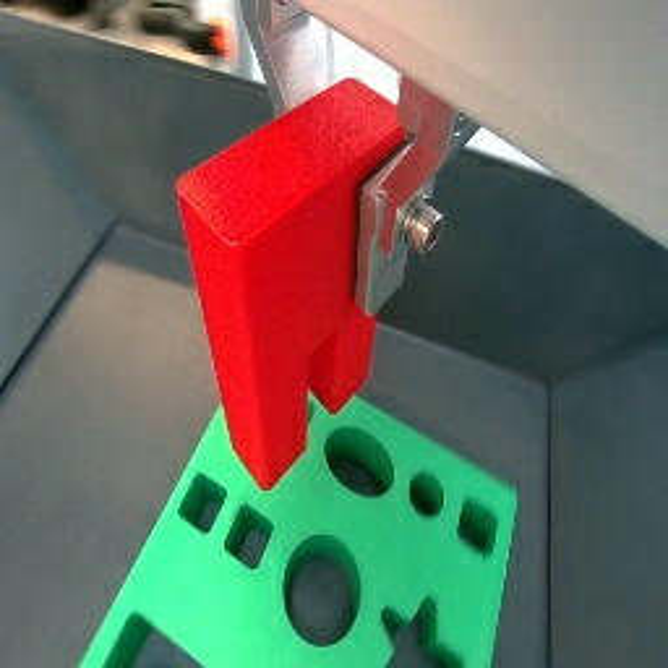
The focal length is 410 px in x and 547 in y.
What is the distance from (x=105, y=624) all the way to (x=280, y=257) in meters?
0.248

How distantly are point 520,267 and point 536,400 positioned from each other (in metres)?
0.108

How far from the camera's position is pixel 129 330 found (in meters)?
0.409

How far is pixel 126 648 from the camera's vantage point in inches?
10.58

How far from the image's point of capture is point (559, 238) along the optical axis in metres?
0.332

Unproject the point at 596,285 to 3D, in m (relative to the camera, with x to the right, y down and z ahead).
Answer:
(0.228, -0.031, 0.341)

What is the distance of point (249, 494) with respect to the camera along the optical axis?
0.969ft

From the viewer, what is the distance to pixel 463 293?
1.262ft

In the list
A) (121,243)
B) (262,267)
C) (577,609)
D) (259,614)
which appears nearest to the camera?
(262,267)

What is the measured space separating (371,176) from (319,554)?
0.257m

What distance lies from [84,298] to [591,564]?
19.46 inches

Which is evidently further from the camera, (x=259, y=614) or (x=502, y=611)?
(x=502, y=611)

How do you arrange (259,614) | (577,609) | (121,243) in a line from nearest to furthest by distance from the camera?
(259,614) < (577,609) < (121,243)

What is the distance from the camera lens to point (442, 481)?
307 mm

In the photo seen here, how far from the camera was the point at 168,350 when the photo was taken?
0.400 meters

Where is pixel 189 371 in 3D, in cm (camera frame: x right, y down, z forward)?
(-13.2, 2.7, 39.1)

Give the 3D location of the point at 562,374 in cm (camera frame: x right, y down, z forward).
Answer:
(23.0, 2.9, 39.3)

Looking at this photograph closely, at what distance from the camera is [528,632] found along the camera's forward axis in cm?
31.0

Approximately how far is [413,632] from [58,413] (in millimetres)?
335

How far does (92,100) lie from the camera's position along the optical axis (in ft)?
1.313

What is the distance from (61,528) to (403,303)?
33.4cm
